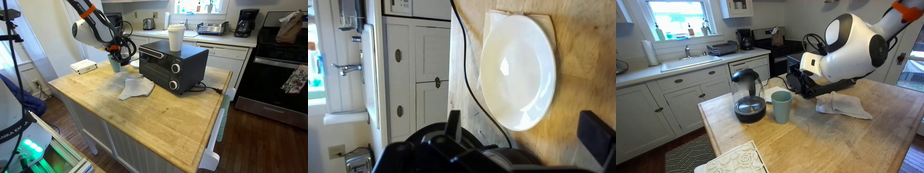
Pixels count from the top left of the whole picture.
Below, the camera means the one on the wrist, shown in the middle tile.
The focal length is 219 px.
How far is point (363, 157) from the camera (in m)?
1.674
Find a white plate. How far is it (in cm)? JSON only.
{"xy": [517, 72], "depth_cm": 34.2}
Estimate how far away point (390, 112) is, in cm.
137.8
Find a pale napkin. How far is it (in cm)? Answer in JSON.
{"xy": [548, 22], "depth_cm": 28.3}
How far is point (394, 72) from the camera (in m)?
1.331
